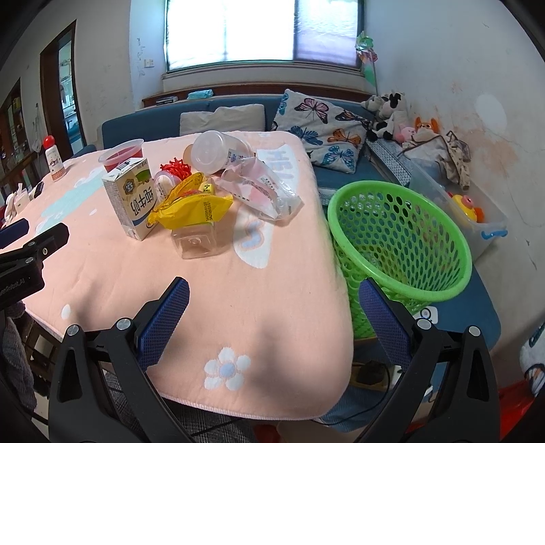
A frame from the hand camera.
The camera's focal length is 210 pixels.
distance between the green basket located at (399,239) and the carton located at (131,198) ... 517 millimetres
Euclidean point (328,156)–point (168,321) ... 1183 millimetres
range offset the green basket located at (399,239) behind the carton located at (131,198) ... 182 millimetres
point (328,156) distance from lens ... 1132 millimetres
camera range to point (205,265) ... 246 millimetres
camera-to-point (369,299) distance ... 95 millimetres
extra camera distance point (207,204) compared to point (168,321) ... 149 millimetres
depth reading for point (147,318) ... 68 millimetres
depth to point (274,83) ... 1396 millimetres
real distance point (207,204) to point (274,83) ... 1567 millimetres
